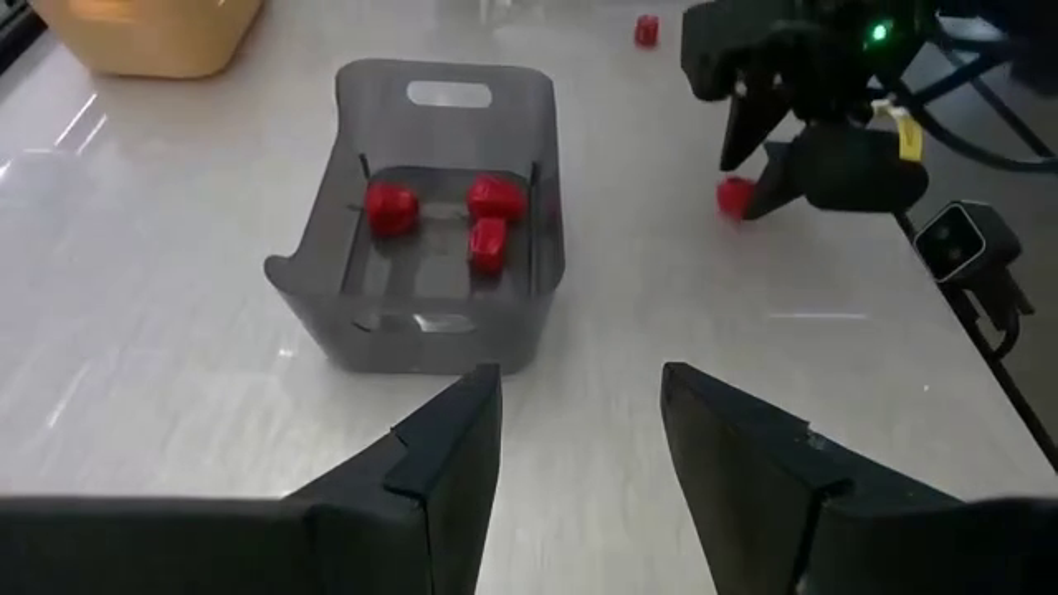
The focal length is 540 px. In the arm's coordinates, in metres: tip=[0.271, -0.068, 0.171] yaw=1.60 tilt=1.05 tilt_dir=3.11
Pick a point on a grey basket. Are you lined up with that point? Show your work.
Grey basket: at (433, 114)
Spot straight below the gripper: (518, 589)
Offset right in the image ≈ -0.069 m
Offset up in the image ≈ 0.285 m
Image right, in the arm's axes = (cos(yaw), sin(yaw)) = (cos(1.60), sin(1.60)) = (-0.029, 1.000)
Image up, in the arm's axes = (-sin(yaw), cos(yaw)) = (-1.000, -0.029)
Move = offset right × image right + offset up × image up = -0.069 × (-0.029, 1.000) + 0.285 × (-1.000, -0.029) = (-0.283, -0.077) m
New position = tip + move = (0.271, -0.068) + (-0.283, -0.077) = (-0.012, -0.145) m
Distance to move = √((-0.283)² + (-0.077)²) = 0.293 m
Lined up (within 0.02 m)? 0.293 ≥ 0.02, so no
